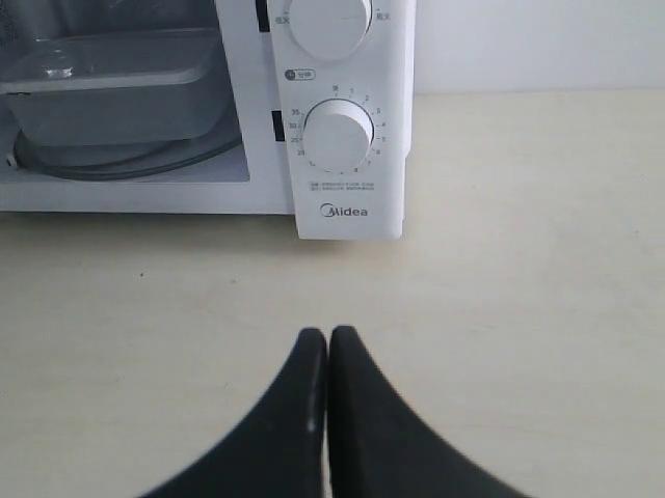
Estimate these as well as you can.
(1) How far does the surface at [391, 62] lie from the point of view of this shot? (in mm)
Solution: 304
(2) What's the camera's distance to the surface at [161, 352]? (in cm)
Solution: 35
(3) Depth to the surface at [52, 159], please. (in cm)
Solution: 47
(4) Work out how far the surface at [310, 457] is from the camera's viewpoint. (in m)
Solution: 0.07
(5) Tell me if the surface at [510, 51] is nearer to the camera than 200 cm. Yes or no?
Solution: yes
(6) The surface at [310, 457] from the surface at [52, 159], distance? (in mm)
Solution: 478
